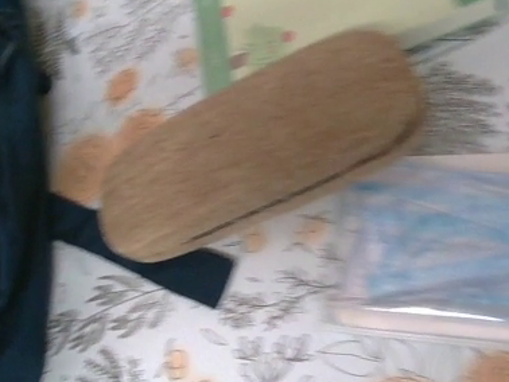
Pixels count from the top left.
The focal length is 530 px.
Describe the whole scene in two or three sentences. A brown case with a wood-like look lies on a white cloth printed with grey plants and orange shapes. A dark navy fabric item with a strap is on the left, and a clear plastic package with something light blue inside is on the right. A pale yellow item with a green border is partly visible at the top.
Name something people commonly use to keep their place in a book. People commonly use a bookmark to keep their place in a book.
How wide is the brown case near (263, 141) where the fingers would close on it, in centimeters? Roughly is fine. roughly 6 cm
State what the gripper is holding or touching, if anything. No gripper is visible in the photo, so nothing can be seen being held or touched by it.
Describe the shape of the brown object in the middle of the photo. It is elongated with rounded ends.
